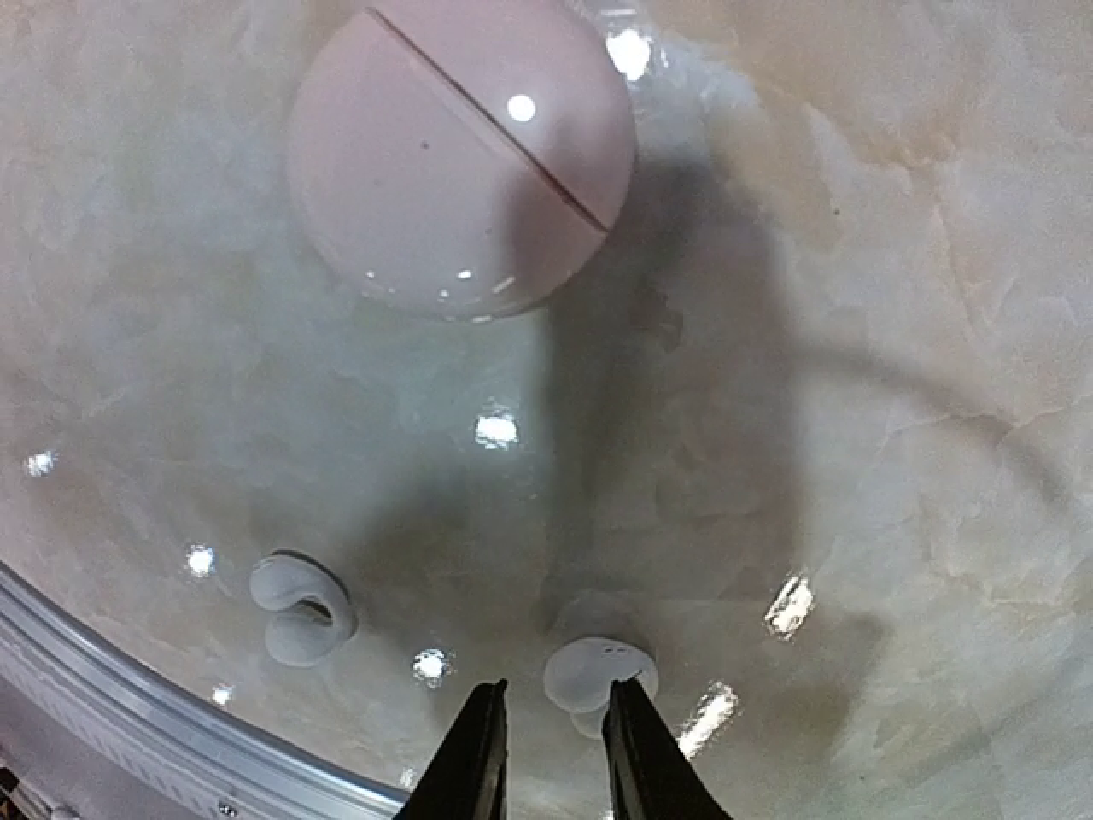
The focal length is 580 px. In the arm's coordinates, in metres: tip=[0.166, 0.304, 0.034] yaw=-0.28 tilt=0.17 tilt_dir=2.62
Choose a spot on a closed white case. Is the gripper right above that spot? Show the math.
Closed white case: at (461, 154)
Going straight down, the gripper lands at: (575, 613)
Gap right in the image ~ -0.012 m
Gap up in the image ~ 0.087 m
Image right, in the arm's axes = (cos(yaw), sin(yaw)) = (cos(-0.28), sin(-0.28)) = (0.961, -0.276)
Image up, in the arm's axes = (-sin(yaw), cos(yaw)) = (0.276, 0.961)
Move = gap right * image right + gap up * image up = -0.012 * (0.961, -0.276) + 0.087 * (0.276, 0.961) = (0.012, 0.087) m
Target = tip + move = (0.166, 0.304) + (0.012, 0.087) = (0.178, 0.391) m
Length of the move = sqrt(0.012**2 + 0.087**2) = 0.088 m
Lined up (within 0.02 m)? 0.088 >= 0.02, so no
